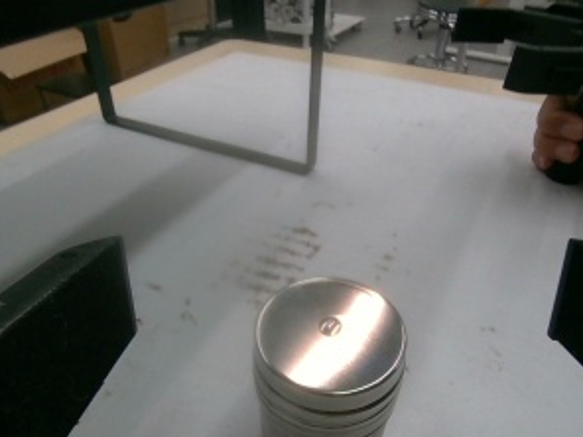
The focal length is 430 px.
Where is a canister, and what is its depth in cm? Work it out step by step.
Position in the image: (329, 339)
Edges: (255, 374), (402, 374)
Apparent span = 402 - 255 = 147 px
True span ≈ 3.7 cm
Depth = focal length × true span / apparent span = 430 × 3.7 / 147 = 10.8 cm
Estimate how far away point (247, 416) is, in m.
0.175
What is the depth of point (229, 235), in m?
0.267
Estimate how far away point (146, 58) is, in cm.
245.1
